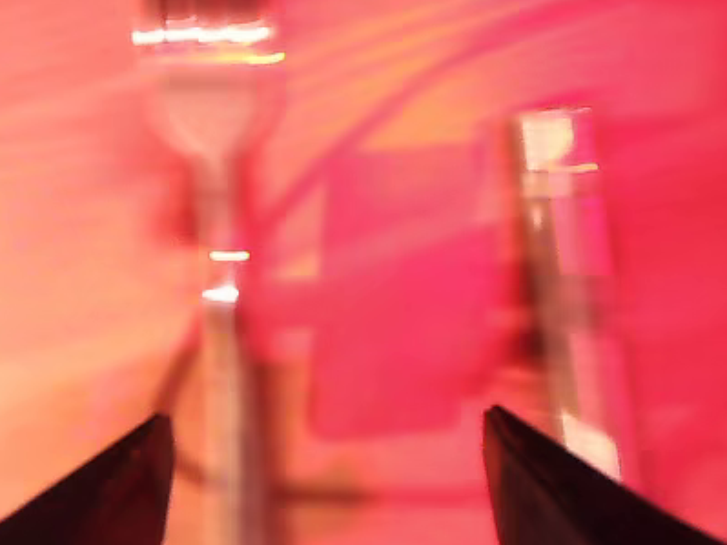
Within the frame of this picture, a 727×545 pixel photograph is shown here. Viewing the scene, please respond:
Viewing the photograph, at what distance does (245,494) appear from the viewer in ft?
0.64

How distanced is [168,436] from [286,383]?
7.2 centimetres

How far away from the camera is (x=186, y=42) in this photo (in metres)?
0.18

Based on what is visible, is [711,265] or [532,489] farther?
[711,265]

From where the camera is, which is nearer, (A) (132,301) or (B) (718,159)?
(A) (132,301)

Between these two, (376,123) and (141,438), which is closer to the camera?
(141,438)

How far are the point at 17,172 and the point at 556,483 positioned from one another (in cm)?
13.3

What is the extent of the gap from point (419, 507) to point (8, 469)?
0.319ft

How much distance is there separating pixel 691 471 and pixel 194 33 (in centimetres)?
16.4

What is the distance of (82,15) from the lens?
0.18 m

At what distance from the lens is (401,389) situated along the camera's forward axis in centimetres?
20.0

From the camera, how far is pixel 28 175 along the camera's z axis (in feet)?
0.59

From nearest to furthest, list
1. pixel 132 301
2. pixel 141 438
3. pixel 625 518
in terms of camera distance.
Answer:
pixel 625 518, pixel 141 438, pixel 132 301

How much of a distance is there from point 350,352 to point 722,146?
0.11 m

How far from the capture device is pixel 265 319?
192 mm

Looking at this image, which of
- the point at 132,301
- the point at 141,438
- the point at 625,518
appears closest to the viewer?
the point at 625,518

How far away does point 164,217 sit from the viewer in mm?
186

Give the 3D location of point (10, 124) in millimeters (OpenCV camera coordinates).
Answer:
(-78, -33, 177)

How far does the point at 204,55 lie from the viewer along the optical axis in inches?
7.26

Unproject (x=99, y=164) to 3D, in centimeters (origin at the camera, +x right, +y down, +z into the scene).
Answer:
(-5.9, -2.4, 18.2)

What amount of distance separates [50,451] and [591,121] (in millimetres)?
150

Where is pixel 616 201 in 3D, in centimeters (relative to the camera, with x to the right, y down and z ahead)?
(6.2, -1.8, 20.8)

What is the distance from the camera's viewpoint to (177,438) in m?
0.19
